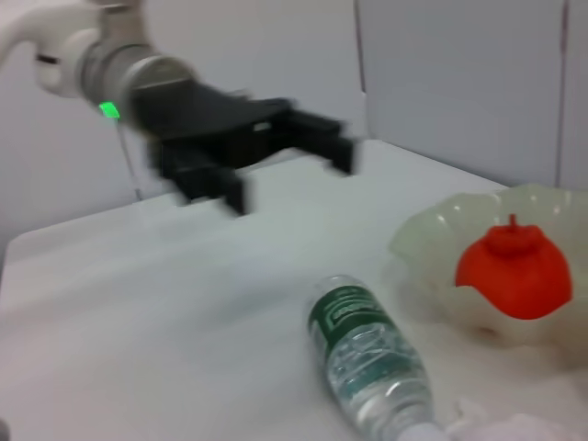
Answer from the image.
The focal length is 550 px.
hey which is further back, the point at (x=344, y=358) or the point at (x=31, y=51)
The point at (x=31, y=51).
Depth estimate for the point at (x=415, y=293), please. Give it in mm. Say it as you would aloud.
Five hundred twelve millimetres.
distance from camera to the point at (x=254, y=348) (mm)? Say it as you would aloud.
Four hundred seventy-one millimetres.
depth from camera for the point at (x=42, y=382)
Give it in mm. Say it as you would aloud.
Four hundred seventy-four millimetres.
So how far away from us is the point at (x=315, y=195) in this picture (mm)? Say it as you would aloud.
Seven hundred seventy-one millimetres.
What's the z-distance of the point at (x=82, y=177) from the camera (mm)? Say it as you would aloud.
Eight hundred fifteen millimetres.
